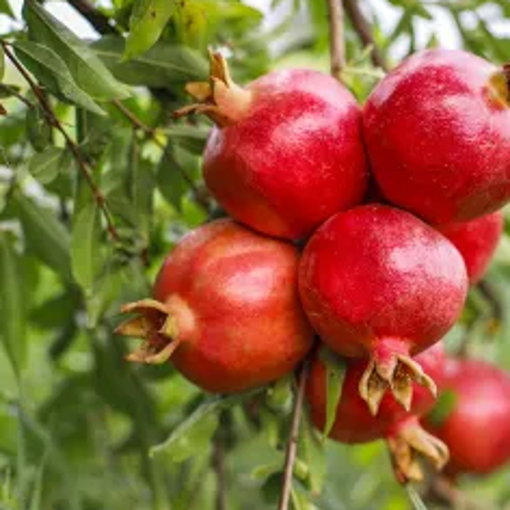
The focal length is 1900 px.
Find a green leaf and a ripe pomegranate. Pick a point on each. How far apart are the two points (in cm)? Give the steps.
Green leaf: pixel (11, 301), depth ≈ 109.8 cm
Ripe pomegranate: pixel (381, 294), depth ≈ 89.1 cm
Offset across the image ≈ 22.5 cm
Depth offset = 109.8 − 89.1 = 20.7 cm
Distance = √(offset across the image² + depth offset²) = √(22.5² + 20.7²) = 30.6 cm
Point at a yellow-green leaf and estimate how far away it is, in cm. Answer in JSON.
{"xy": [152, 14], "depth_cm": 89.8}
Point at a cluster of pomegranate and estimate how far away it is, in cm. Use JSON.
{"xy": [353, 247], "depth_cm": 89.8}
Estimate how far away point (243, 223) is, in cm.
95.1
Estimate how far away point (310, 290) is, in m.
0.912
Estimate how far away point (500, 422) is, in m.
1.377
